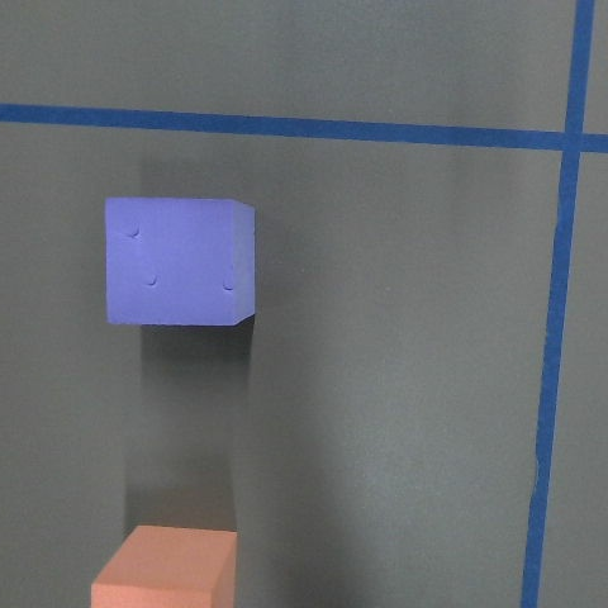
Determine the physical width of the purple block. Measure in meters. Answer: 0.074 m.
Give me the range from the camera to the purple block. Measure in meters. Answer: 0.277 m.
